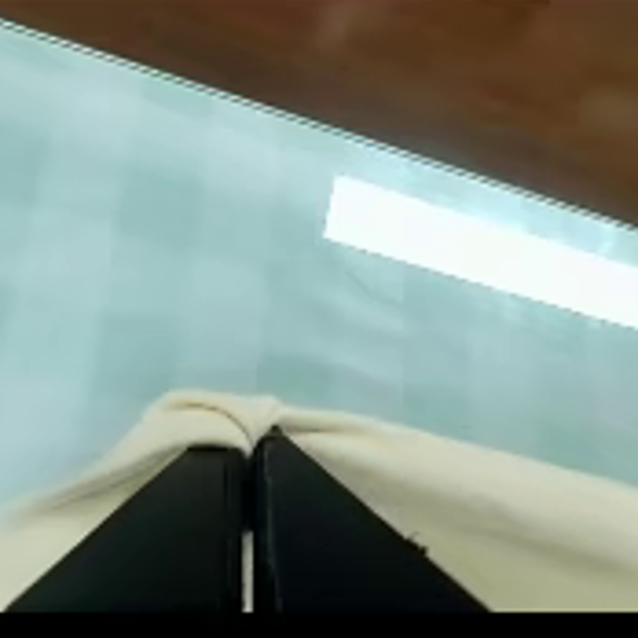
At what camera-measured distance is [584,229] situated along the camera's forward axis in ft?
1.782

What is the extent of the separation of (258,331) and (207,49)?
0.164 meters

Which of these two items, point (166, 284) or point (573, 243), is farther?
point (573, 243)

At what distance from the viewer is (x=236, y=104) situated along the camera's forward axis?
46.9 centimetres

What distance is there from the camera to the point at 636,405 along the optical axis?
50.3 cm

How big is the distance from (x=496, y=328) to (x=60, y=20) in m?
0.280

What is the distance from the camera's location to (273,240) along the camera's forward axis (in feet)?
1.460

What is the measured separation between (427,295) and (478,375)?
50 millimetres

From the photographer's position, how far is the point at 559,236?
53.1 centimetres

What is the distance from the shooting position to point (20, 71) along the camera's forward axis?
1.379 feet

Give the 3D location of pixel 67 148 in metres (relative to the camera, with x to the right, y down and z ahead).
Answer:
(-0.120, -0.082, 0.416)

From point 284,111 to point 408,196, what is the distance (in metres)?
0.083

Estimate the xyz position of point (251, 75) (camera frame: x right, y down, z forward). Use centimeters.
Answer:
(-3.7, -13.4, 48.1)

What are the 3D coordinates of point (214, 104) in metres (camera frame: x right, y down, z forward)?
(-0.055, -0.113, 0.463)

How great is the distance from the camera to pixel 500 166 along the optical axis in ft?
1.756

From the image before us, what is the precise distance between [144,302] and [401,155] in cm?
18.4

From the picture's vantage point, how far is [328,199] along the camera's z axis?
470 millimetres

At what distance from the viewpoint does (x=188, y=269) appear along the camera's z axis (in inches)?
16.45

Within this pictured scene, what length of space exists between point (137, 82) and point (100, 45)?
1.12 inches
